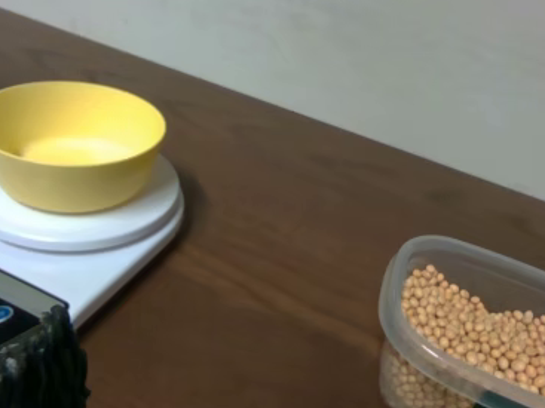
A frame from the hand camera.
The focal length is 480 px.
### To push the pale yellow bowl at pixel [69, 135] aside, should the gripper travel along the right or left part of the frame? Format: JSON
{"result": "left"}

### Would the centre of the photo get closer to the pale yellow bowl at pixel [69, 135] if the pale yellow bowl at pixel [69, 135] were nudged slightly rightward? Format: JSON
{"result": "yes"}

